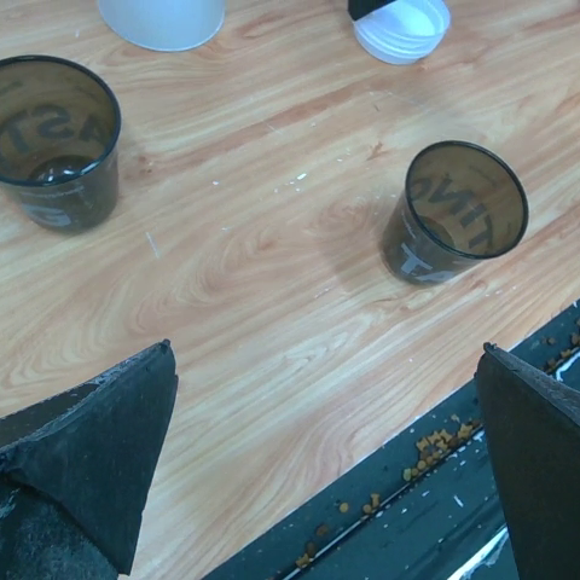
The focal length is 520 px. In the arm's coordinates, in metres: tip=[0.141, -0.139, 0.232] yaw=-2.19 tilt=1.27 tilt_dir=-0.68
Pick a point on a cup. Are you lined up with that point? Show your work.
Cup: pixel (458, 222)
Where the gripper would land if lowered straight down: (255, 440)
Error right in the image ≈ 0.151 m
Error up in the image ≈ 0.171 m
Image right, in the arm's axes = (cos(yaw), sin(yaw)) = (cos(-2.19), sin(-2.19)) = (-0.580, -0.814)
Image up, in the arm's axes = (-sin(yaw), cos(yaw)) = (0.814, -0.580)
Move = error right × image right + error up × image up = 0.151 × (-0.580, -0.814) + 0.171 × (0.814, -0.580) = (0.052, -0.222) m
Goal = tip + move = (0.141, -0.139) + (0.052, -0.222) = (0.193, -0.361) m
Distance to move = √(0.052² + (-0.222)²) = 0.228 m
Lined up (within 0.02 m)? 0.228 ≥ 0.02, so no
